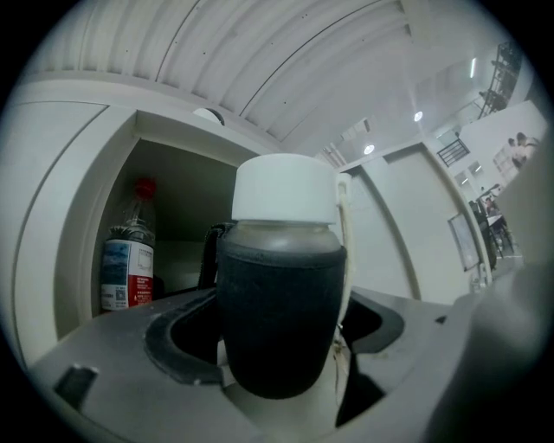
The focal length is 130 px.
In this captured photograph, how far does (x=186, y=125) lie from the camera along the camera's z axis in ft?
0.304

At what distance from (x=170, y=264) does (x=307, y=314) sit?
438mm

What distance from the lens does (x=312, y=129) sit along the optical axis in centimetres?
101.5

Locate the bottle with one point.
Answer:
(126, 252)

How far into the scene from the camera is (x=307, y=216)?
0.085 m

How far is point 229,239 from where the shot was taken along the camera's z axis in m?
0.092

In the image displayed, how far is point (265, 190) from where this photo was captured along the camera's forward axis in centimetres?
8.5

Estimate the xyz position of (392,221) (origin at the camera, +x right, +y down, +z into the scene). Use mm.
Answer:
(166, -2, 156)

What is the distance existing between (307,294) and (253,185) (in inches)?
3.21

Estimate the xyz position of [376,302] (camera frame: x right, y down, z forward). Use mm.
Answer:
(72, 59, 73)

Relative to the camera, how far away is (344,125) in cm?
85.1

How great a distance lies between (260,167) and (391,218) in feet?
0.636

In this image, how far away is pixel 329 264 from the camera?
8.0 cm

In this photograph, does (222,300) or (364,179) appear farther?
(364,179)

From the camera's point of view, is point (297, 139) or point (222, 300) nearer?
point (222, 300)

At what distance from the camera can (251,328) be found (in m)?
0.072

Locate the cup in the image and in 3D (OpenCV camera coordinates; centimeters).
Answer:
(281, 278), at (0.2, 3.2, 7.2)

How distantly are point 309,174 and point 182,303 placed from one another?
0.126 m

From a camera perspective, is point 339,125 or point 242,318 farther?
point 339,125
